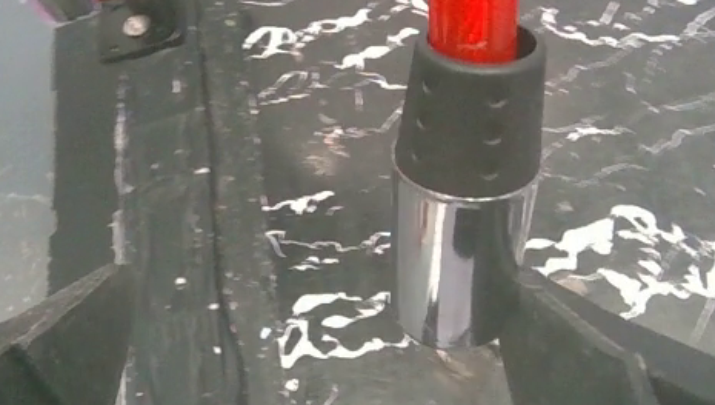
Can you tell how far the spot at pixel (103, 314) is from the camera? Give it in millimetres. ~127 millimetres
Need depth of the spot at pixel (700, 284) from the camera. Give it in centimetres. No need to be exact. ~35 centimetres
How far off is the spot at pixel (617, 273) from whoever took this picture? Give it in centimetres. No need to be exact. ~36 centimetres
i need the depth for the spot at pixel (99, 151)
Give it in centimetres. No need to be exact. ~47 centimetres
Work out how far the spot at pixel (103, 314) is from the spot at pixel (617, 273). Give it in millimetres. ~296 millimetres
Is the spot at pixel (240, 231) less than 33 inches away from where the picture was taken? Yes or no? yes
